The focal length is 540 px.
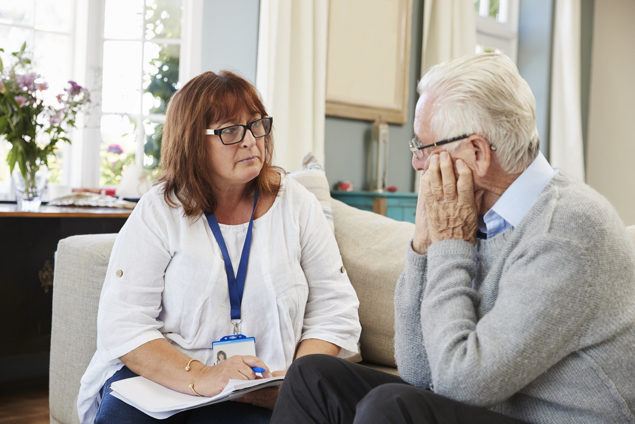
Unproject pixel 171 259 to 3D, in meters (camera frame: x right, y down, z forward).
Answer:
(-0.38, 0.12, 1.40)

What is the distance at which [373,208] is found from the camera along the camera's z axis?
3418 millimetres

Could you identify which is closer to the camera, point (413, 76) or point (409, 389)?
point (409, 389)

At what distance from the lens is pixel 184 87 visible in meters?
1.48

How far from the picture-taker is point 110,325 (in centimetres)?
131

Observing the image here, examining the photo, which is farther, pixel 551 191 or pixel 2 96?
pixel 2 96

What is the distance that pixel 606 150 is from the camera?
17.1ft

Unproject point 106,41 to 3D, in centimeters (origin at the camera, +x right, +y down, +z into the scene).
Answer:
(-118, -95, 302)

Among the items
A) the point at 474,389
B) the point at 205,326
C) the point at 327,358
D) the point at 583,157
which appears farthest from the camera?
the point at 583,157

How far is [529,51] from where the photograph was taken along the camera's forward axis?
500cm

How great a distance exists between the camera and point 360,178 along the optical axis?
3.88m

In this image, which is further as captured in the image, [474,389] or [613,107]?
[613,107]

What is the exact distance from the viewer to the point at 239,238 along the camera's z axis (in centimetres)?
144

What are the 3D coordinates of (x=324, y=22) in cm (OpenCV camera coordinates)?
(4, -117, 335)

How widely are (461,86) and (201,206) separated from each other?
747 mm

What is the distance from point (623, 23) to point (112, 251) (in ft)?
18.1

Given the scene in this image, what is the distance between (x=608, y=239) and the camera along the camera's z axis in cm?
86

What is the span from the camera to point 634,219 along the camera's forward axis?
16.9 ft

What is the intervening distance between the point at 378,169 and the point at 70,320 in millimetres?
2560

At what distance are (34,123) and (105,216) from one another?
49 centimetres

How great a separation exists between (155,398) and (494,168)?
877mm

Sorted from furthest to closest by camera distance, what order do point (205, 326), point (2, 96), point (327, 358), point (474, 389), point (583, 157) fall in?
point (583, 157) → point (2, 96) → point (205, 326) → point (327, 358) → point (474, 389)

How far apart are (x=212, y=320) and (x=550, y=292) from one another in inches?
32.8
